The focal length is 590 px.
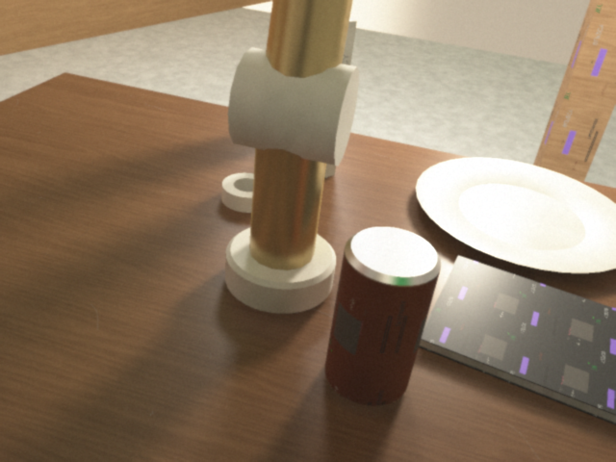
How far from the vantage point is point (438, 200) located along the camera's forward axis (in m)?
0.695

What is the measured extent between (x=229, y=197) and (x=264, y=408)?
0.280 meters

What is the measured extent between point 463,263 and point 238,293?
0.761 ft

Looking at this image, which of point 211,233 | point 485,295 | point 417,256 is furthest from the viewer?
point 211,233

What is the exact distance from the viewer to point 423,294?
15.08 inches

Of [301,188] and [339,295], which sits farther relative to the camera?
[301,188]

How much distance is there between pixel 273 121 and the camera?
42.9cm

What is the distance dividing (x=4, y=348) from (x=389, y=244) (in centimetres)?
30.2

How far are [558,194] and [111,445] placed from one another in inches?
23.88

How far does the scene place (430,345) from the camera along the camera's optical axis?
0.493m

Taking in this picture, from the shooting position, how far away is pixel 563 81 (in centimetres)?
224.8

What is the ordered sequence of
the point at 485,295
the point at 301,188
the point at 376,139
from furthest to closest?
the point at 376,139 → the point at 485,295 → the point at 301,188

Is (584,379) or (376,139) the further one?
(376,139)

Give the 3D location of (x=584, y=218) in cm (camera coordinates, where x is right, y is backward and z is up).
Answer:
(33.3, -70.7, 1.4)

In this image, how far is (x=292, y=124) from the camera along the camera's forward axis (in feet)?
1.399

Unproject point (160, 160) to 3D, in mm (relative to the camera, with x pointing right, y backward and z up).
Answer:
(-184, -732, 88)

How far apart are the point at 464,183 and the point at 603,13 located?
1.618 m

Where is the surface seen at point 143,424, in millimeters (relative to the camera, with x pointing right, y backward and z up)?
(-113, -404, -133)

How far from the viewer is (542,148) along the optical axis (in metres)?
2.349

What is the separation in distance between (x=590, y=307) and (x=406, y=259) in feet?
0.864

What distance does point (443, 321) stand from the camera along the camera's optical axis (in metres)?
0.513

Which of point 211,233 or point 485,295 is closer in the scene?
point 485,295

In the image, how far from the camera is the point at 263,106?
1.402 feet
